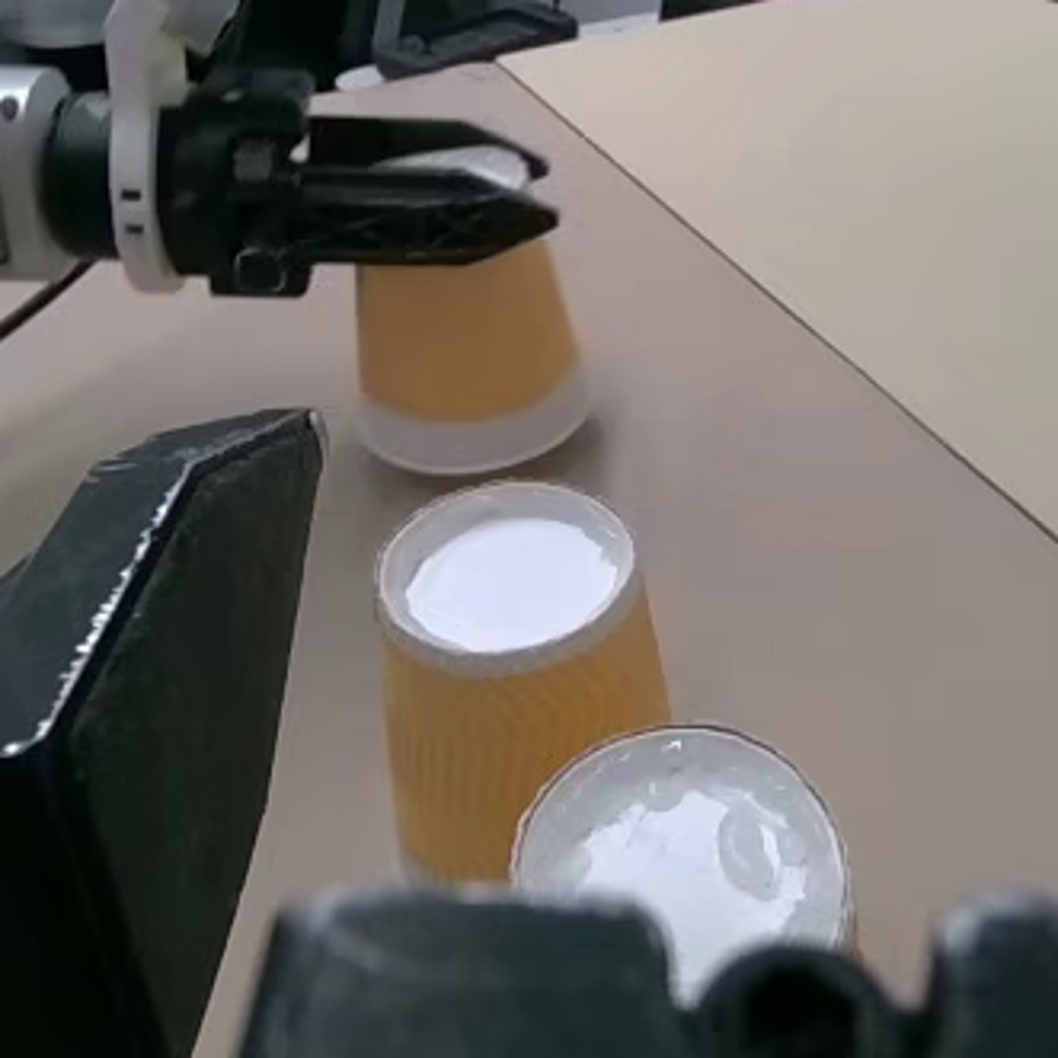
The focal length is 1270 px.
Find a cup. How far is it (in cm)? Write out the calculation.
Location: (519, 631)
Edge pixels: (388, 689), (659, 671)
Span in the image = √((659 − 388)² + (689 − 671)²) = 272 px
Physical span ≈ 5.4 cm
Depth = focal length × physical span / span in the image = 1270 × 5.4 / 272 = 25.2 cm
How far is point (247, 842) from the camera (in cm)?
7.9
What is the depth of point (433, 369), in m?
0.388
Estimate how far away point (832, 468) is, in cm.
41.1
